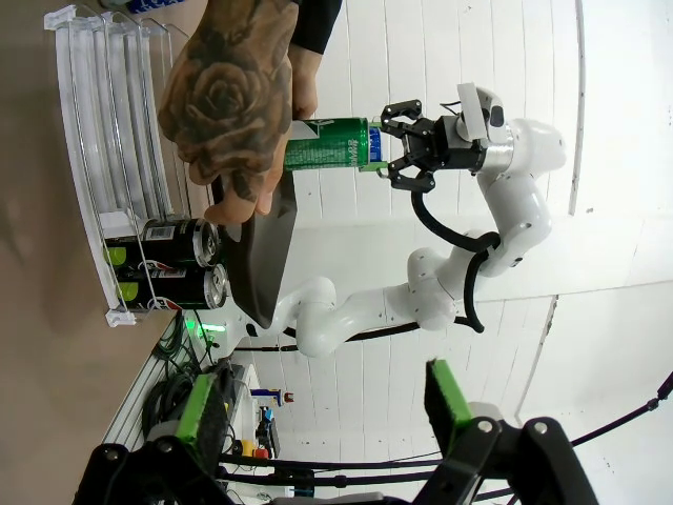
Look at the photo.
the spot at (351, 279) camera depth:
220 cm
the spot at (329, 427) camera depth:
281 cm
the spot at (648, 146) camera depth:
186 cm
